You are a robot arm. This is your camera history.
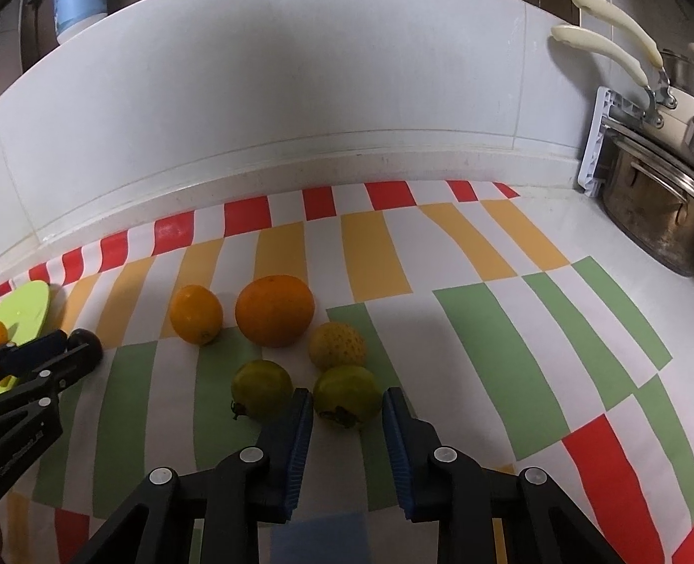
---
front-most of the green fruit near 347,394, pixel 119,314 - the green fruit near 347,394
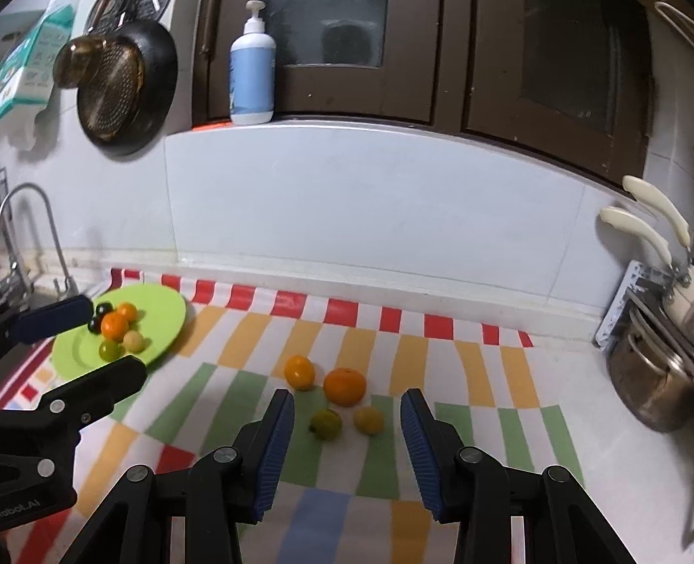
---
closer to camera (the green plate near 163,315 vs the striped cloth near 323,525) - the striped cloth
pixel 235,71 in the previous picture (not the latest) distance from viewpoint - 0.21 m
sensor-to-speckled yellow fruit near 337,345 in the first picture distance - 0.14 m
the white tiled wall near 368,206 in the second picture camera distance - 0.38 m
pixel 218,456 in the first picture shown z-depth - 0.11 m
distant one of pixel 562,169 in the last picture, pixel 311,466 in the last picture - pixel 562,169 in the last picture
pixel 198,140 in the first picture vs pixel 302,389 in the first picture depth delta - 0.13 m
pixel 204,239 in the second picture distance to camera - 0.43 m
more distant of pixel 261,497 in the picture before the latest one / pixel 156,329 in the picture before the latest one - pixel 156,329 in the picture before the latest one
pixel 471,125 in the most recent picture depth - 0.36 m
